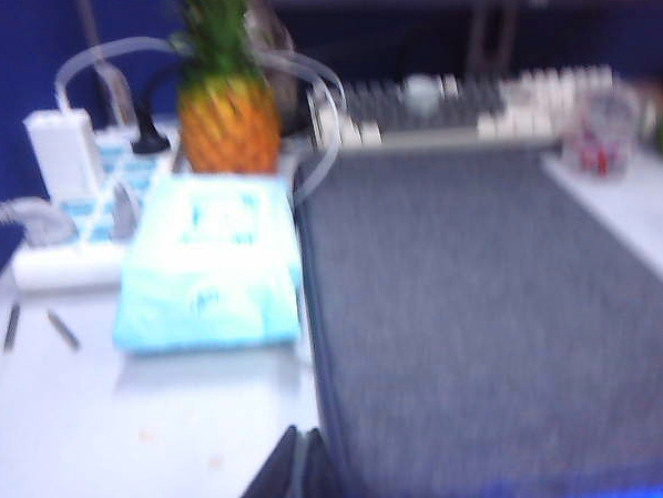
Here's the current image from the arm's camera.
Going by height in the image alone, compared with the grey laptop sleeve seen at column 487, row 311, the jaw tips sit lower.
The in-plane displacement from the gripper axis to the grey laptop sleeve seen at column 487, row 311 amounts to 0.100 m right and 0.135 m down.
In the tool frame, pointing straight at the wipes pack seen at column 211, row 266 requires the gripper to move down.
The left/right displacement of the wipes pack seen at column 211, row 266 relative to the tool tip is 0.087 m left.
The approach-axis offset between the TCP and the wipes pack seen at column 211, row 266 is 0.218 m.
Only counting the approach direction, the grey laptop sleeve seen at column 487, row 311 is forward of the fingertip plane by 0.213 m.
